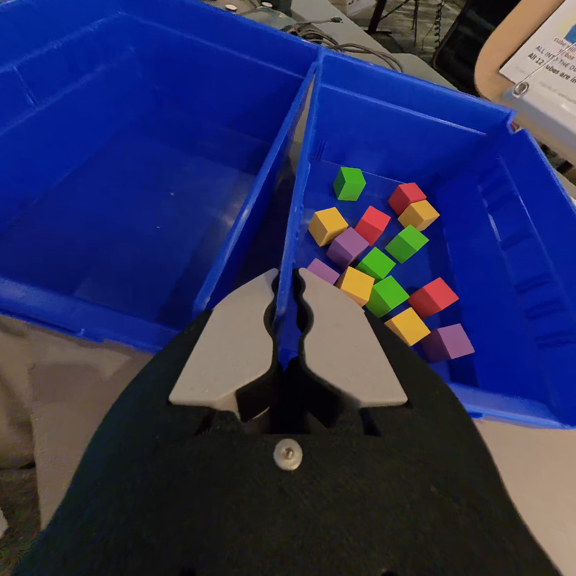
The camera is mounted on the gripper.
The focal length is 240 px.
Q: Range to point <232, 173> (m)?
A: 0.27 m.
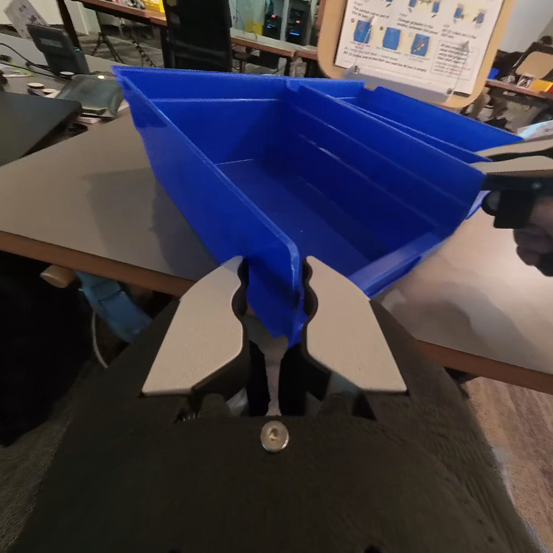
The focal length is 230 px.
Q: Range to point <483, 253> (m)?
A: 0.30 m.
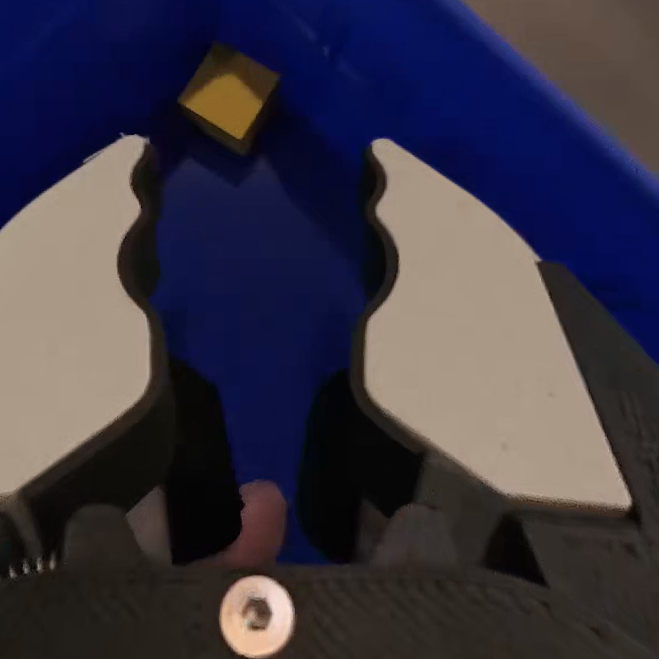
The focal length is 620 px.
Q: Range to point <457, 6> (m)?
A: 0.11 m.
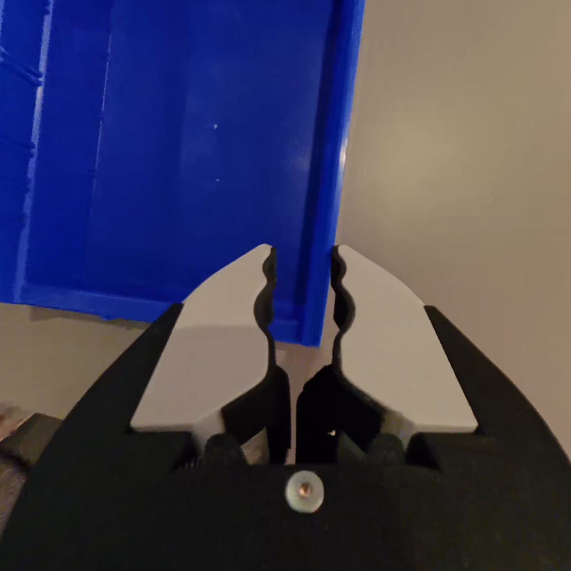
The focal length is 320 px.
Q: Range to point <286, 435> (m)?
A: 0.26 m.
